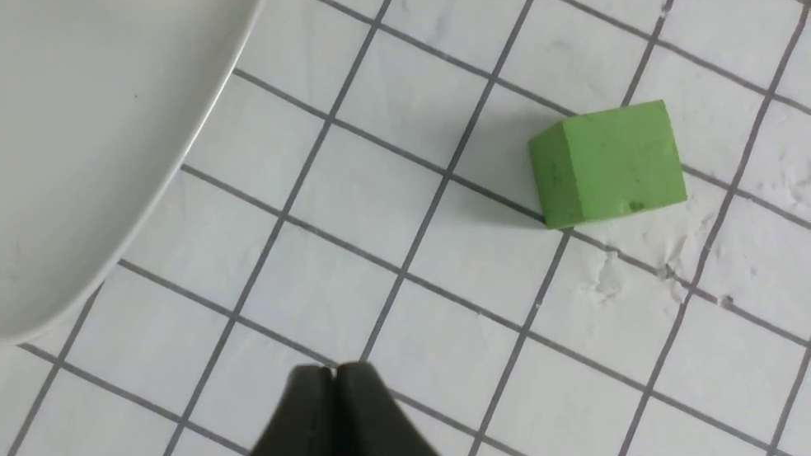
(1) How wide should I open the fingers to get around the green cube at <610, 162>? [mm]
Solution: 48
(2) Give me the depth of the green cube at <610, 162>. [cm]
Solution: 24.1
